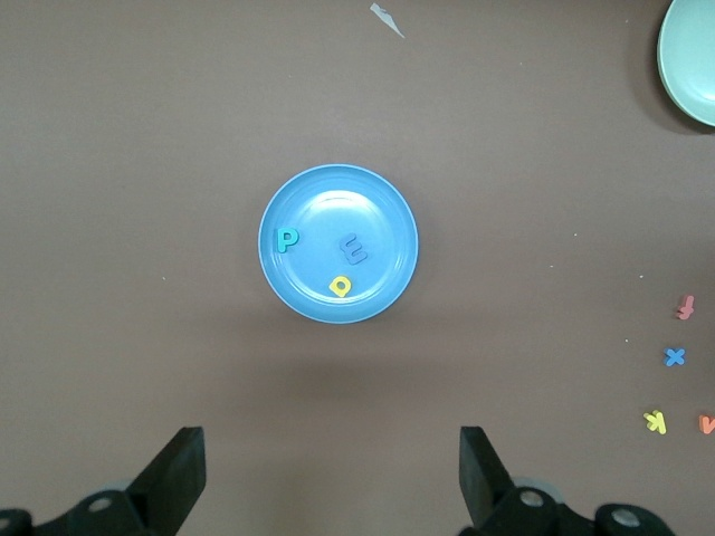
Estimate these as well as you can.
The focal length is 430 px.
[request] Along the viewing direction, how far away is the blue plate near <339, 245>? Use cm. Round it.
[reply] The depth is 55 centimeters.
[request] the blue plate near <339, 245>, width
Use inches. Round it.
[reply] Somewhere near 8 inches.
